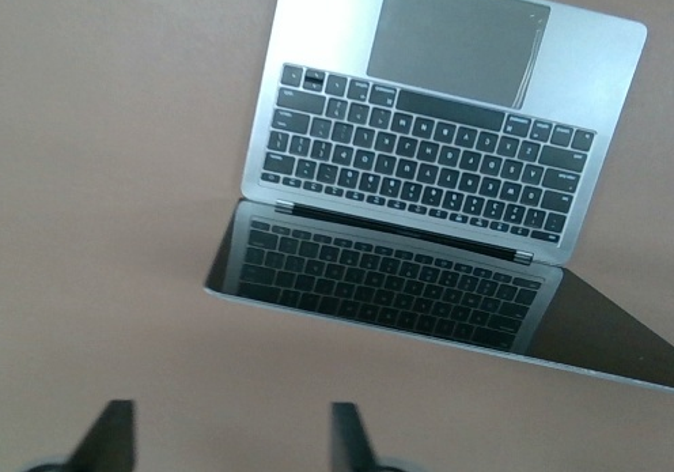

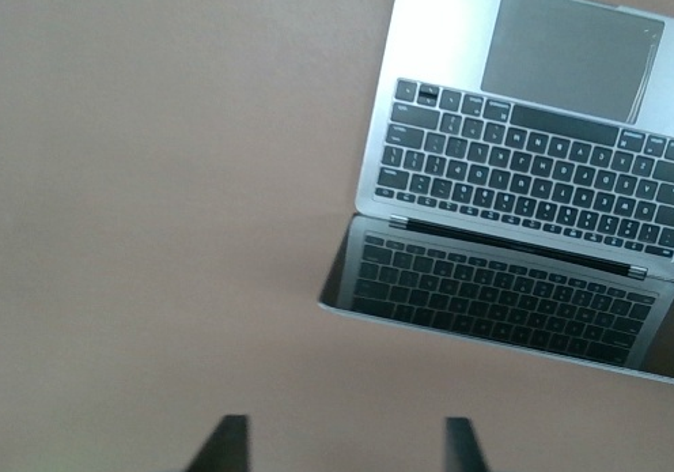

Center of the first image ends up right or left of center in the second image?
Right.
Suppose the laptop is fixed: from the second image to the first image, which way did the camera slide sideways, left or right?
Right.
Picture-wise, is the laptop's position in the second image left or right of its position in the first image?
Right.
